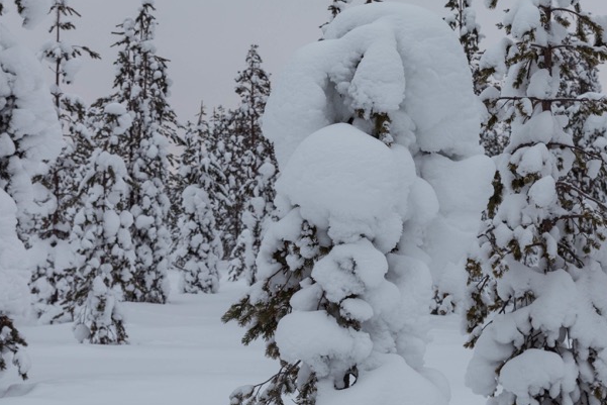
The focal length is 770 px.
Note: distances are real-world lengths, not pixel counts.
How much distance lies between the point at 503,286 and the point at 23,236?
2835 centimetres

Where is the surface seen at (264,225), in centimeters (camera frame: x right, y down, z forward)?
(-174, 106, 3656)

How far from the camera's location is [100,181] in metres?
22.5

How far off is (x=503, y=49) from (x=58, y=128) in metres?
6.71

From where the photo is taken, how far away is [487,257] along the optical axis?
7597mm

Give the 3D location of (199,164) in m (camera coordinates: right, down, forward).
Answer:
(-5.72, -2.19, 44.86)

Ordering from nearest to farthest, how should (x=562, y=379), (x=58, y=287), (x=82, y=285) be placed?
(x=562, y=379) < (x=82, y=285) < (x=58, y=287)

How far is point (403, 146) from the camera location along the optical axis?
5563 mm

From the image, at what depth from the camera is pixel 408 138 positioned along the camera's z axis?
5655 mm

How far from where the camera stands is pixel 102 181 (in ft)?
73.8

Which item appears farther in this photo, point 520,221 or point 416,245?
point 520,221

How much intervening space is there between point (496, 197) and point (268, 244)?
134 inches

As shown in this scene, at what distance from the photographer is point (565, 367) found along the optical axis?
7.29 metres

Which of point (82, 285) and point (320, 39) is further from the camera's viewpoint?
point (82, 285)

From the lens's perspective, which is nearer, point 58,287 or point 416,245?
point 416,245

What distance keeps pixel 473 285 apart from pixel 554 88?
2276 millimetres

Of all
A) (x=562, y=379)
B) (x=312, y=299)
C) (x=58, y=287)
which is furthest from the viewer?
(x=58, y=287)

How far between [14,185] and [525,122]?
285 inches

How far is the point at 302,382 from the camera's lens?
219 inches

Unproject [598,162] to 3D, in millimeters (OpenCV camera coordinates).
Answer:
(3085, -418, 7748)

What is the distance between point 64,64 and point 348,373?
1857 centimetres

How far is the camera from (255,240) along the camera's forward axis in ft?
128

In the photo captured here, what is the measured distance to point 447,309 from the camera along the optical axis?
6.58m
